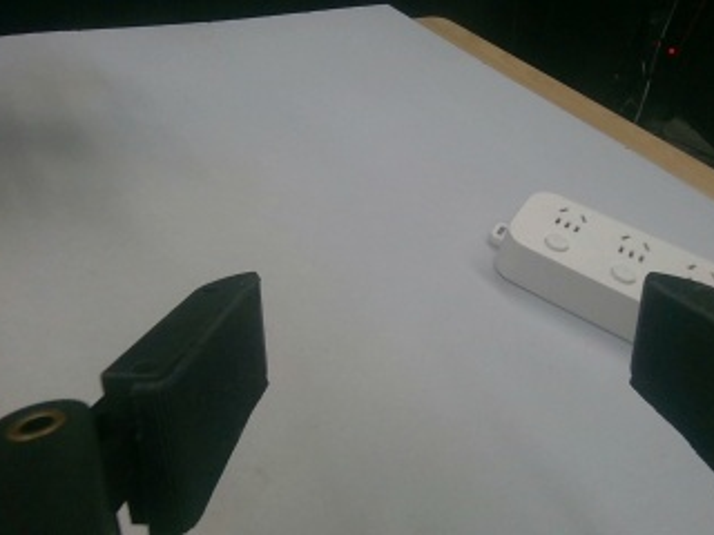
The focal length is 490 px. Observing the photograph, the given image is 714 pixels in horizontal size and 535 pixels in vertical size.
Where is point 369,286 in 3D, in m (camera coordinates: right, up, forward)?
(0.008, -0.011, 0.288)

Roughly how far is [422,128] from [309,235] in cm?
17.7

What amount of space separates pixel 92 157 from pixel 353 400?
0.260 metres

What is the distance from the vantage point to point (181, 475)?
2.66 inches

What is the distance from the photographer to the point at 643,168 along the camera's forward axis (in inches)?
16.25

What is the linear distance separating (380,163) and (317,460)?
0.786 ft

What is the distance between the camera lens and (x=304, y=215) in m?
0.329

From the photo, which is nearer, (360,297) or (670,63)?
(360,297)

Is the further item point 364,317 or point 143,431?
point 364,317

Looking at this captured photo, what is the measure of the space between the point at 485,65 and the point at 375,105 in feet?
0.583

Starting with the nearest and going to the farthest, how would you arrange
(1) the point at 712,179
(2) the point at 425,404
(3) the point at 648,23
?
1. (2) the point at 425,404
2. (1) the point at 712,179
3. (3) the point at 648,23

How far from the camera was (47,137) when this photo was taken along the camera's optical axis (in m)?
0.365

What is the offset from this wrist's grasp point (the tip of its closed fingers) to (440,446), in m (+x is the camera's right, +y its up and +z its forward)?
(0.021, -0.076, 0.109)

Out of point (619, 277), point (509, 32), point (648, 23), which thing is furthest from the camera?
point (648, 23)

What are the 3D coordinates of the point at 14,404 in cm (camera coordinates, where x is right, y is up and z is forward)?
(-14.7, -5.9, 22.0)

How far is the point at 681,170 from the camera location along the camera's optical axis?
1.486ft

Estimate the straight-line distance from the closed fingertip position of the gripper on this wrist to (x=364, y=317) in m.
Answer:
0.162

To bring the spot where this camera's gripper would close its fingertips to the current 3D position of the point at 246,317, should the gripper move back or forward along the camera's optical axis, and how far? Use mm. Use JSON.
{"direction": "back", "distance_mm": 22}

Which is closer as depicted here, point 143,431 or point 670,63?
point 143,431

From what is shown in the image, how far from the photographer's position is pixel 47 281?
271 mm

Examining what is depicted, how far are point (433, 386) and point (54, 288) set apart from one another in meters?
0.206

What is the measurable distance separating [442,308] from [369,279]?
0.047 metres

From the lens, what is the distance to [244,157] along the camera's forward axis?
370 millimetres

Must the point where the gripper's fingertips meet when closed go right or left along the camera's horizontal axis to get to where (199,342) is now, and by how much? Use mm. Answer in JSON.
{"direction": "left", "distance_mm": 41}

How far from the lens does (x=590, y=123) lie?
501mm

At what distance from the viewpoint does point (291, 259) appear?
0.979 feet

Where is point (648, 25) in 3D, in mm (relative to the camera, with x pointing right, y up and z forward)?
(1005, 837, 1588)
